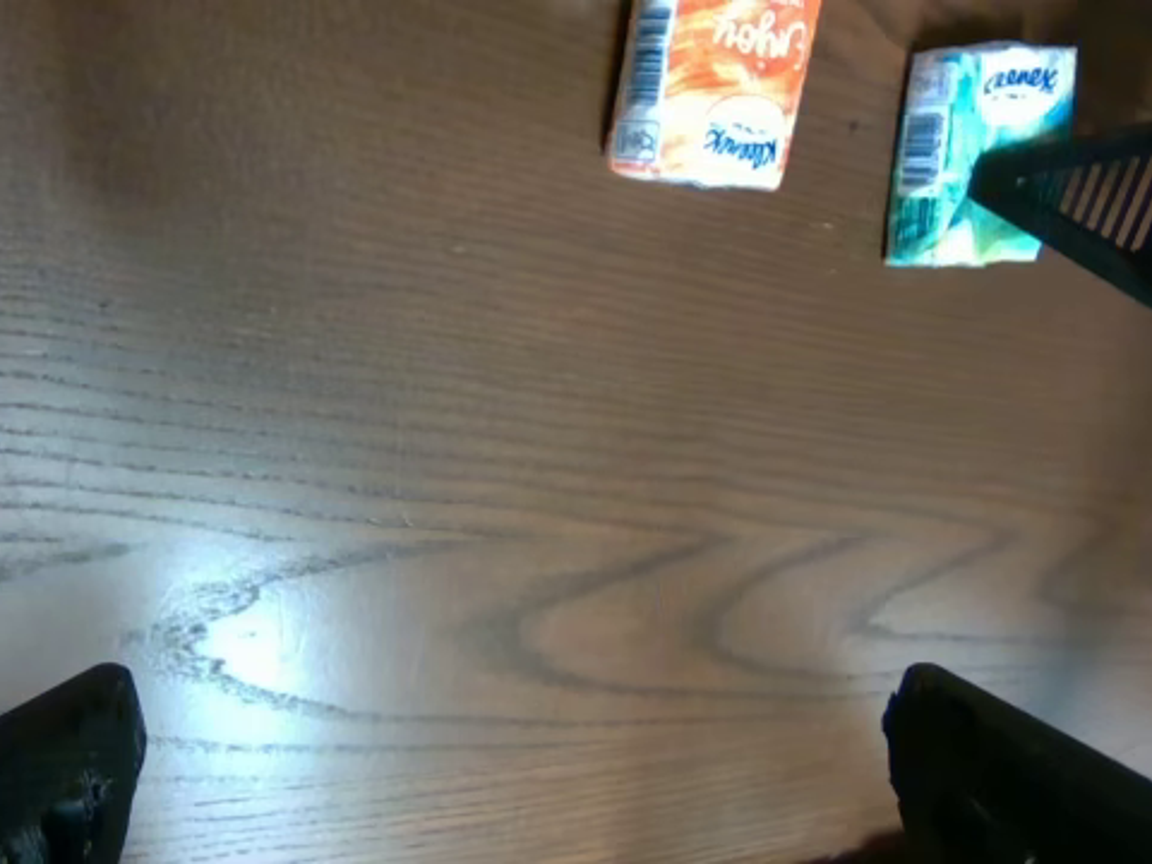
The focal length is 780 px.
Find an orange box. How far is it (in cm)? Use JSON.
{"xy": [718, 51], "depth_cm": 22.0}
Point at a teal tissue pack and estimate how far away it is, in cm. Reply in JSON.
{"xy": [990, 92], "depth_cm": 27.5}
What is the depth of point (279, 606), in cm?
25.7
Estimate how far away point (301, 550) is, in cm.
25.4
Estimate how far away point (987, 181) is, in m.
0.28
